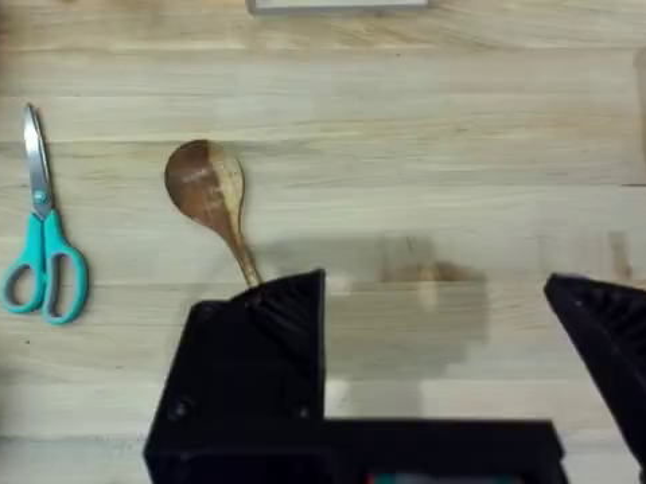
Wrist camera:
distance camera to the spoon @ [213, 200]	45.5 centimetres.
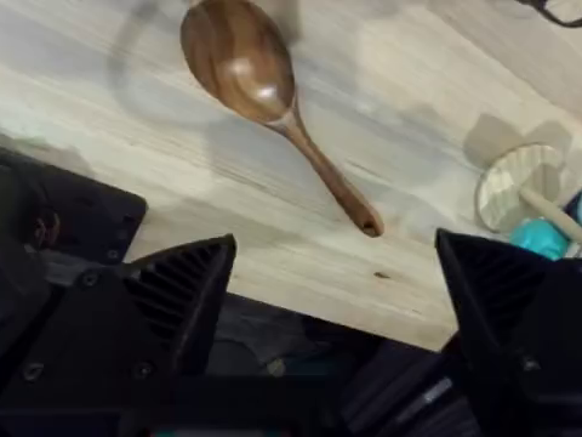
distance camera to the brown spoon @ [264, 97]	33.9 centimetres.
